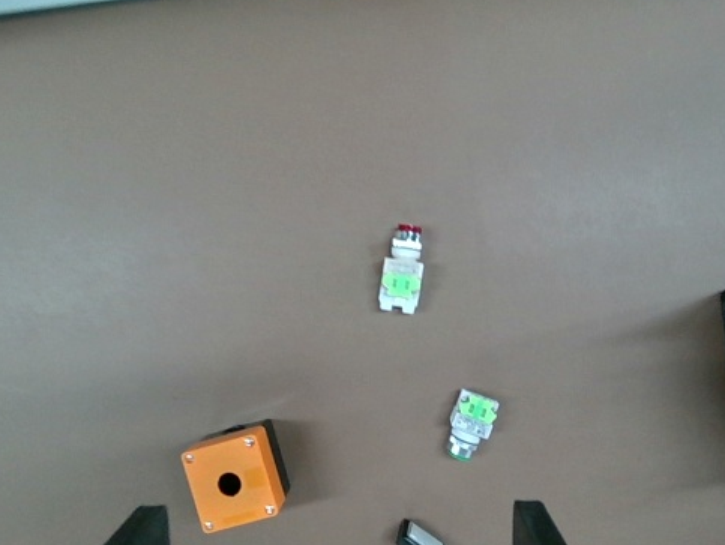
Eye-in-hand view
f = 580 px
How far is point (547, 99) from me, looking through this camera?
56.4 cm
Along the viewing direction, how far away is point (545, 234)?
56.3 cm
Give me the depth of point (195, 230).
58.4 cm
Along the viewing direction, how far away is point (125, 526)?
13.6 cm
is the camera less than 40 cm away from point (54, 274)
nope
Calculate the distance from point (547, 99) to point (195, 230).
36.7 cm
